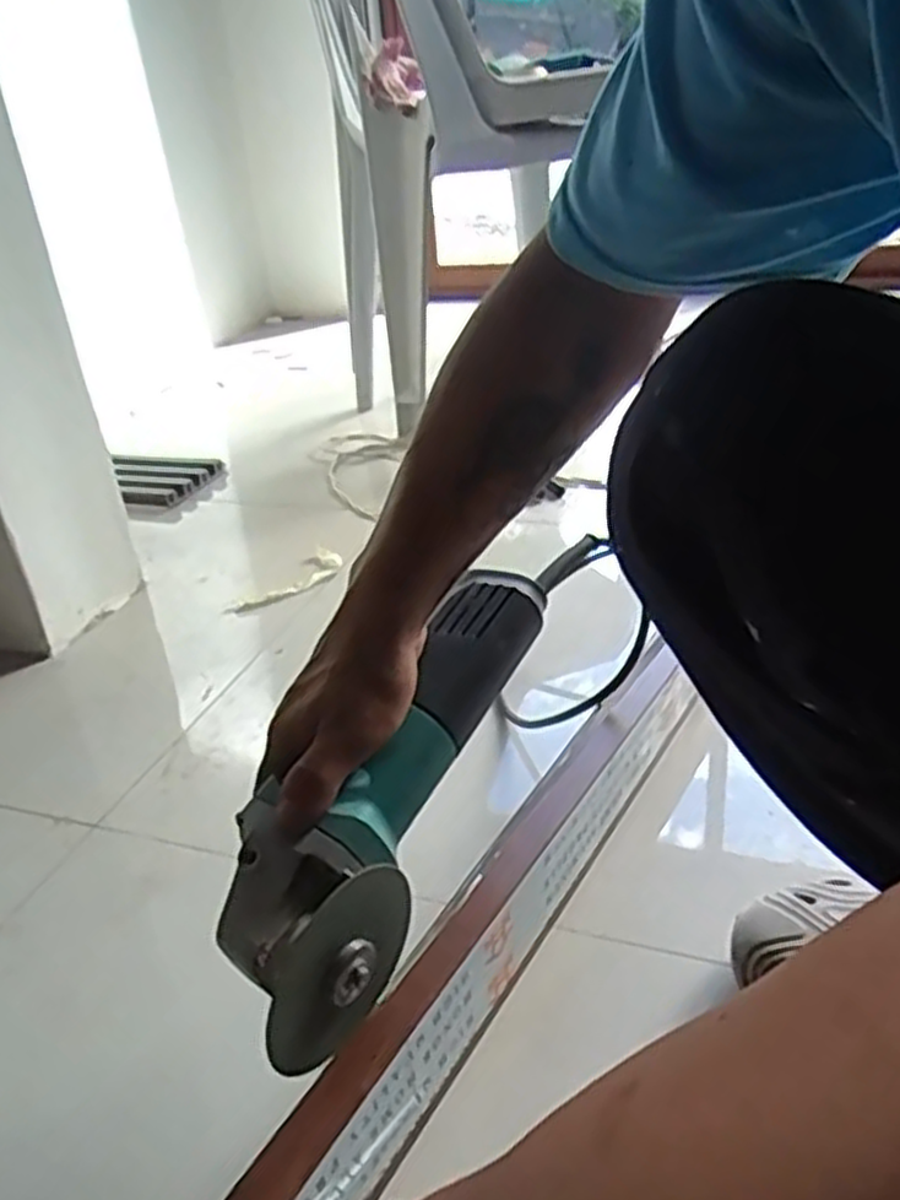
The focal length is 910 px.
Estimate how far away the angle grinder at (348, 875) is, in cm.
47.3
